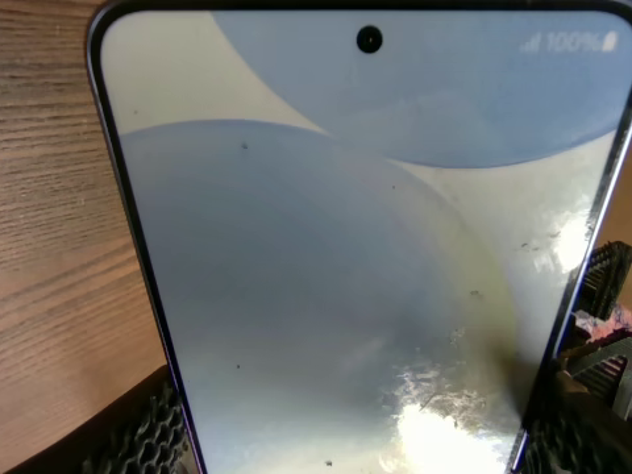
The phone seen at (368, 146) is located 0.057 metres from the end effector's fingertips.
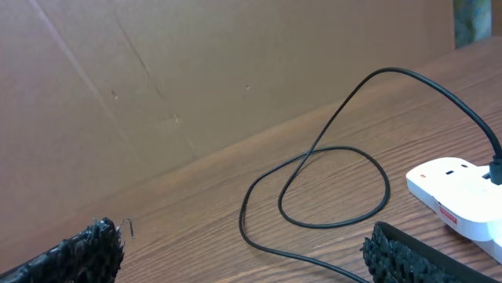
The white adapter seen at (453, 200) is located 0.221 metres from the end effector's fingertips.
